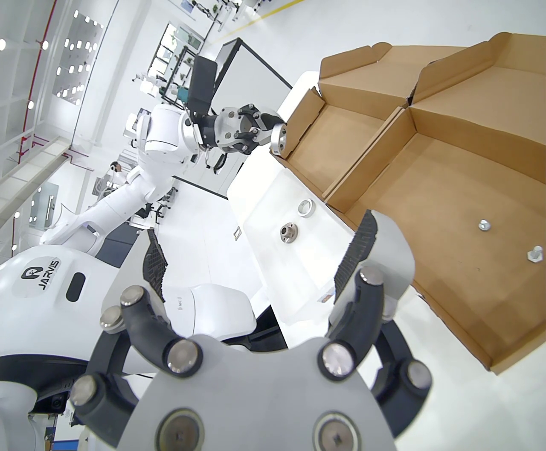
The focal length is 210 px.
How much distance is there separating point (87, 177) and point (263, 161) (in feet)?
21.01

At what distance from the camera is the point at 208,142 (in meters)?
0.38

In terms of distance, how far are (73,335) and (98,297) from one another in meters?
0.08

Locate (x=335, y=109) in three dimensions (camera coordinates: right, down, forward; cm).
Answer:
(20.9, -31.2, 56.3)

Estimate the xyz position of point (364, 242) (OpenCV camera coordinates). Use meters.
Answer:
(0.043, 0.010, 0.084)

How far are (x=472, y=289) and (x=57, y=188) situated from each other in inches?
281.78

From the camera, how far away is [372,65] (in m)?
0.55

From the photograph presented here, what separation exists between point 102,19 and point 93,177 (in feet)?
11.84

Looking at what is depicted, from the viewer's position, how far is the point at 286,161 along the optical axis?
2.079 ft

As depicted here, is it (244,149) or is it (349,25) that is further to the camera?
(349,25)

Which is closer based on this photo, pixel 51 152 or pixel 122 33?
pixel 122 33

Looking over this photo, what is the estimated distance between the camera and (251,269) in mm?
1804

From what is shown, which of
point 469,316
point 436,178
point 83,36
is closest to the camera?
point 469,316

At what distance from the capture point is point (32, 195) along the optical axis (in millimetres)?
4479

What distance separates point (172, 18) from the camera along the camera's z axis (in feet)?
14.52

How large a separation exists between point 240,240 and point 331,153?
1.69 m

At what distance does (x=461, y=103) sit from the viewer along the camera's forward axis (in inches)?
10.72

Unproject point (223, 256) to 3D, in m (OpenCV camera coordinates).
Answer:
(-0.428, 0.418, 2.315)

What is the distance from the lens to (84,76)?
4490 mm

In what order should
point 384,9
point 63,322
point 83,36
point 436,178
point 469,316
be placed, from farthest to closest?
1. point 83,36
2. point 384,9
3. point 63,322
4. point 436,178
5. point 469,316

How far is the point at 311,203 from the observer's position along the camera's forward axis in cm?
50.7

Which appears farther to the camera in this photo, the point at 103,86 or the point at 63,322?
the point at 103,86

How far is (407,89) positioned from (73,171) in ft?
22.85
